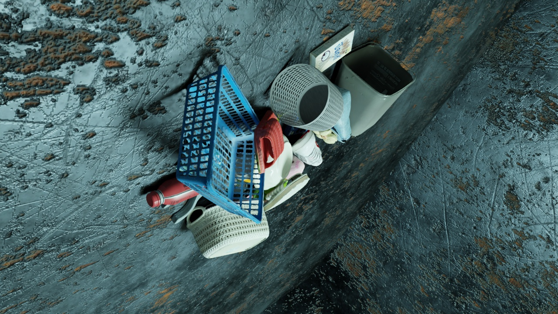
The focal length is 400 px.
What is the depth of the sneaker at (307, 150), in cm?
129.2
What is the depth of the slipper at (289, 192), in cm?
126.0
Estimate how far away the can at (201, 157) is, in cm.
97.6
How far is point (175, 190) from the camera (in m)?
0.964
